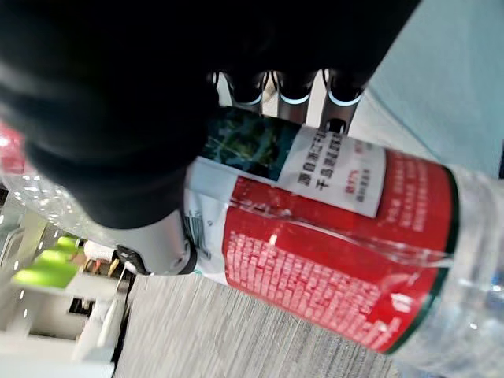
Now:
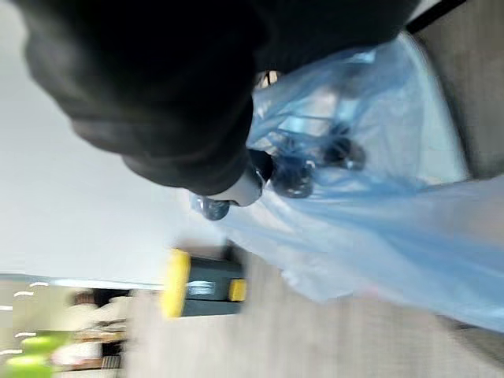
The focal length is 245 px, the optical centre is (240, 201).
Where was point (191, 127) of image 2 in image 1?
on the gripper
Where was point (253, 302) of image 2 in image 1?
hidden
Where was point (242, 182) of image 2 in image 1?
moved
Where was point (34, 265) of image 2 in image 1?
hidden
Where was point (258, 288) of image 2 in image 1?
hidden
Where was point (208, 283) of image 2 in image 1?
hidden
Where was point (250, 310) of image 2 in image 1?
hidden
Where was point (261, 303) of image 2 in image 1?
hidden
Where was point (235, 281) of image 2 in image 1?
hidden
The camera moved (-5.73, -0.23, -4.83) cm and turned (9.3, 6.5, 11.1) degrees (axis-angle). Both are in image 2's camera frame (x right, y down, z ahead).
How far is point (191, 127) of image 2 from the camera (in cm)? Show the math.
In image 1: it moves with the camera, so can't triangulate
Estimated depth ≈ 4.8 cm
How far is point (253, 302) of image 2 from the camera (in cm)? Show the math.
In image 1: hidden, so can't triangulate
Estimated depth ≈ 112.1 cm
